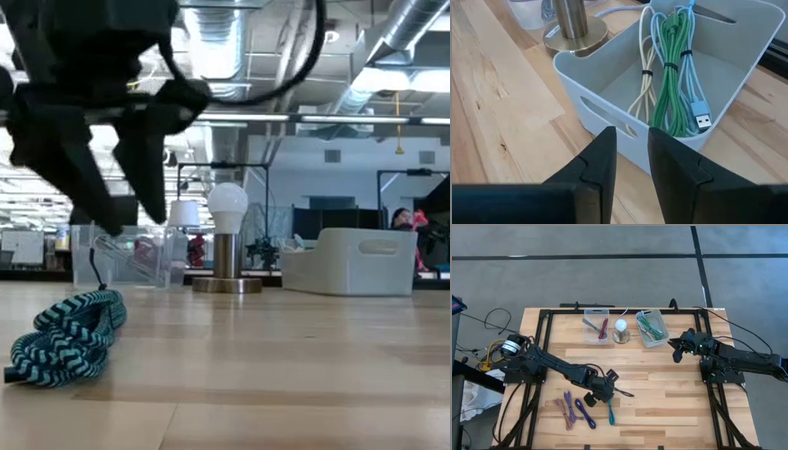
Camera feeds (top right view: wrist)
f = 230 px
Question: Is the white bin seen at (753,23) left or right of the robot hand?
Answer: right

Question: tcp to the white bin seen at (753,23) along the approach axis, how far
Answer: 16.0 centimeters

